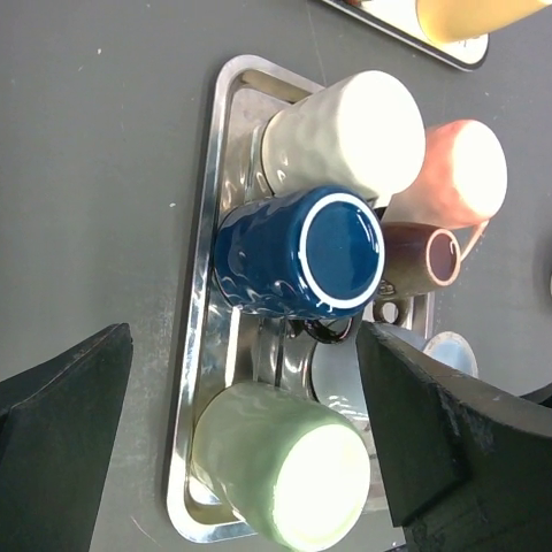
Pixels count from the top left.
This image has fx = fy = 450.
If this image were rotated 180 degrees, on which side of the dimpled navy mug near [308, 259] would the small brown mug near [423, 259] be, left or right? Answer: left
Reading the photo row by row from the top, which of the dimpled navy mug near [308, 259] or the salmon pink mug near [452, 173] would you reach first? Answer: the salmon pink mug
If the salmon pink mug near [452, 173] had been mistakenly moved to exactly where the dimpled navy mug near [308, 259] is, which way would it need to go back in the image, left or right? Answer: right
Is the x-value of the cream mug near [349, 132] larger than that of the salmon pink mug near [452, 173] in the image? Answer: no
